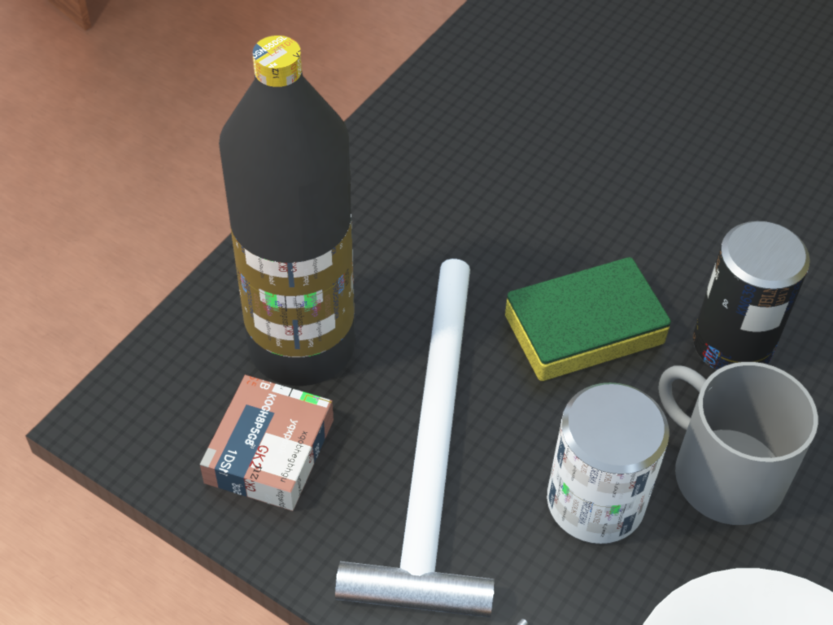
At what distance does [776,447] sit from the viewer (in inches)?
39.28

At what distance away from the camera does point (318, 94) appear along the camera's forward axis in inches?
33.85

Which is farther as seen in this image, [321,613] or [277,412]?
[277,412]

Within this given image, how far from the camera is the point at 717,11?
1.329 metres

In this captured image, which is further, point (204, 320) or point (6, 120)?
point (6, 120)

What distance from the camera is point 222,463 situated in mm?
962

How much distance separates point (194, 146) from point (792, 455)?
1.490 metres

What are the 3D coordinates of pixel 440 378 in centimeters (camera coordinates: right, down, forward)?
(1.9, 5.2, 101.6)

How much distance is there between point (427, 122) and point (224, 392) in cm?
34.8

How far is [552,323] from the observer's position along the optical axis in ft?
3.431

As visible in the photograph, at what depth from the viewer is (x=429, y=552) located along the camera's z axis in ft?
3.045

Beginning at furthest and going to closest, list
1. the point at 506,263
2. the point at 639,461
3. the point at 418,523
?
the point at 506,263 → the point at 418,523 → the point at 639,461

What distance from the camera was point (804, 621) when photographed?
91.6cm

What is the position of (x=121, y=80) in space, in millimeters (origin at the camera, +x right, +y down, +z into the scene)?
(-519, -407, 2288)

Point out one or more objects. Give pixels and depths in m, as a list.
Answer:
- box (268, 443): 0.973 m
- bottle (290, 220): 0.882 m

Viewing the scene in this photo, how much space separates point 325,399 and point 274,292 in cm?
10.2

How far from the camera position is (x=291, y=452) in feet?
3.178

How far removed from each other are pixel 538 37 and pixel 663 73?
130mm
